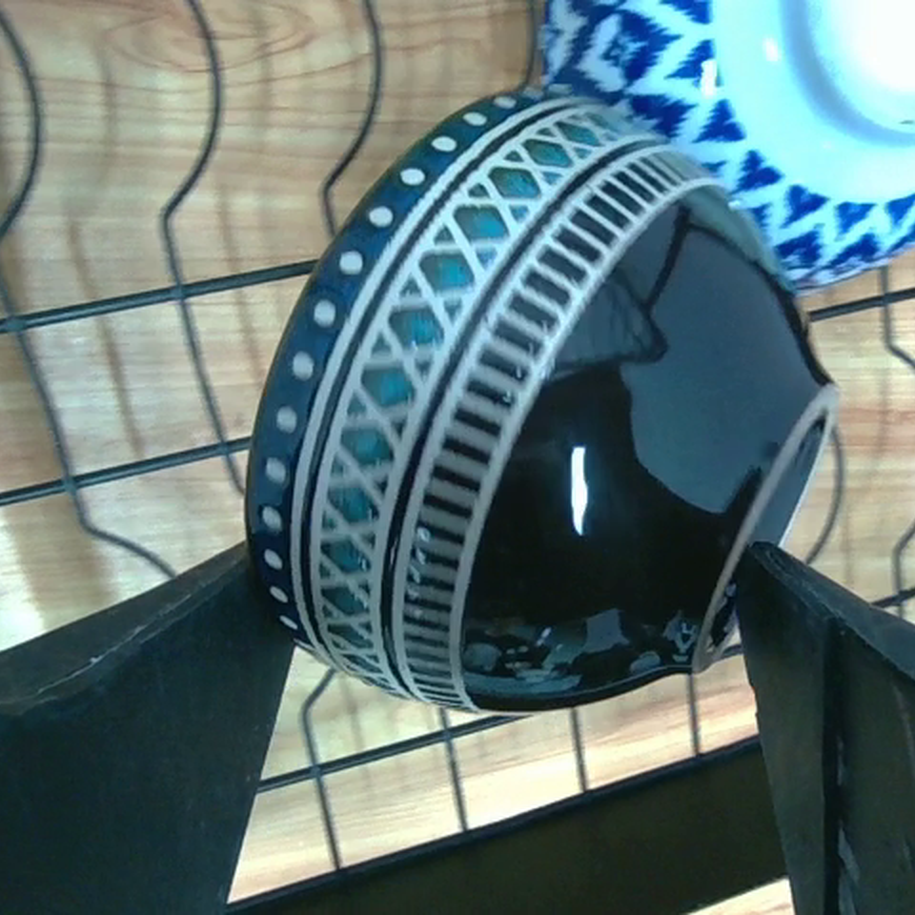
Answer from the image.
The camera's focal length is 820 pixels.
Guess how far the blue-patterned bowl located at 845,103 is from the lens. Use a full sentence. The range from the camera to the blue-patterned bowl located at 845,103 is 15.0 cm.
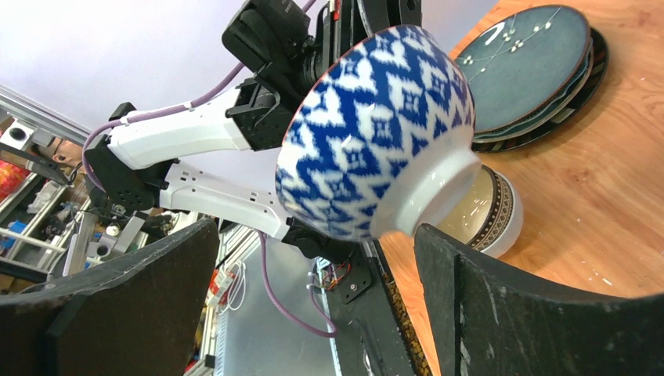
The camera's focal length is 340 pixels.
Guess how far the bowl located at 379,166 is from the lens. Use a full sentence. The range from the camera to the bowl located at 379,166 is 13.0 cm.
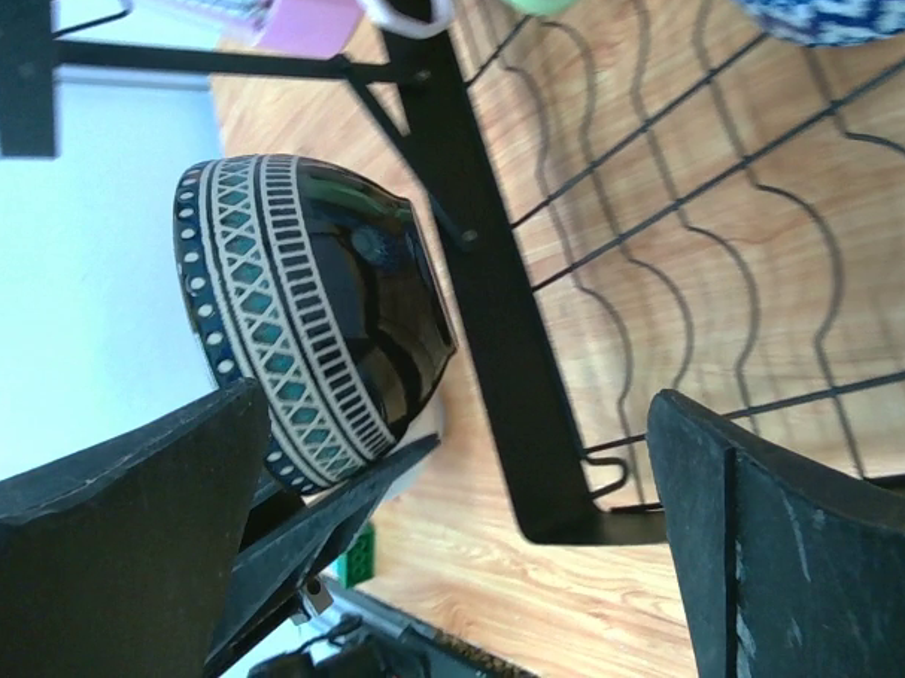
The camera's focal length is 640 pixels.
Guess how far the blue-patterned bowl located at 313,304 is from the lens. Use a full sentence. The range from the camera to the blue-patterned bowl located at 313,304 is 16.4 cm.
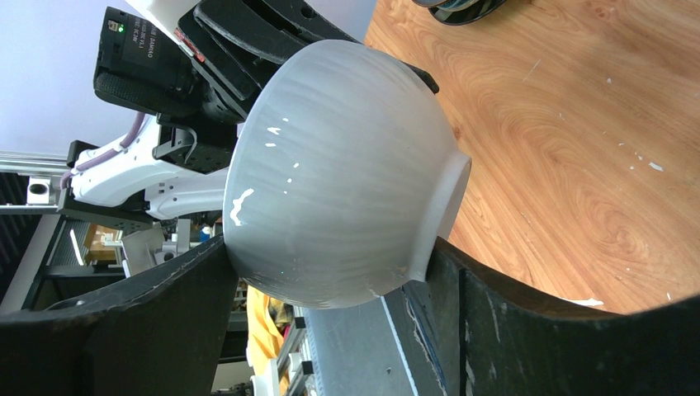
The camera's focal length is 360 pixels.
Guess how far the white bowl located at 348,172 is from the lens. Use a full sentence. The range from the camera to the white bowl located at 348,172 is 11.1 cm.
